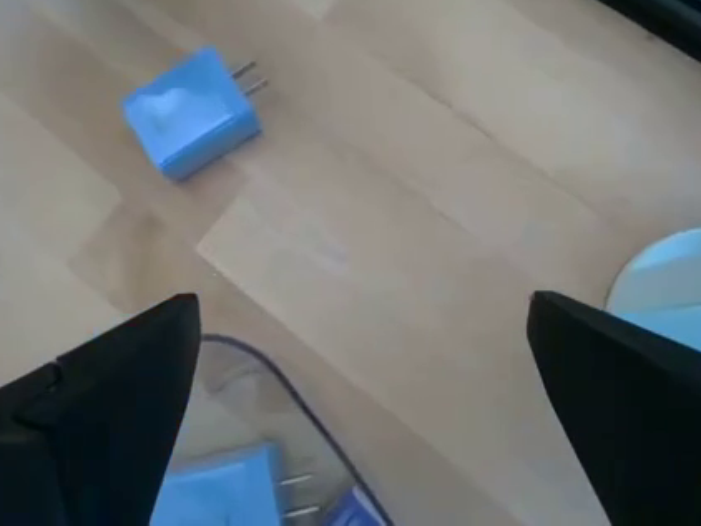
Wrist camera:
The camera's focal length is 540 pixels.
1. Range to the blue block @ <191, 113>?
0.264 m
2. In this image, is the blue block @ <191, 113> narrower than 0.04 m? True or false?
false
